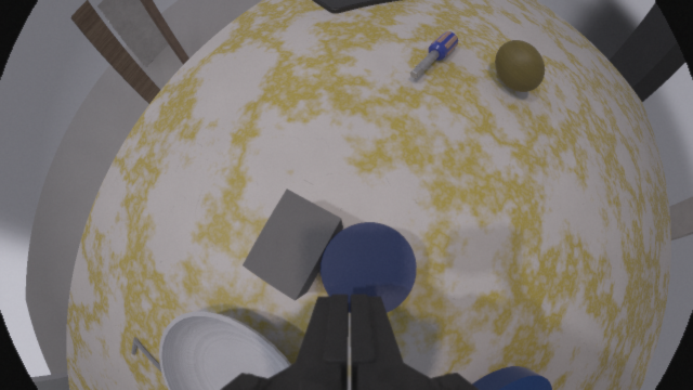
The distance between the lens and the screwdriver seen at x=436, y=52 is 18 centimetres.
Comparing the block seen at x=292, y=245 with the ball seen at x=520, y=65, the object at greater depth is the ball.
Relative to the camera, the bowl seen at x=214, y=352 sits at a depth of 12 centimetres.
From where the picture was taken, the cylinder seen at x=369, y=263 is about 11 centimetres away.
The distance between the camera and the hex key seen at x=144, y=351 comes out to 11 centimetres.
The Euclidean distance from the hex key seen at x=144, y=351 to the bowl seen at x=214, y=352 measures 9 centimetres.
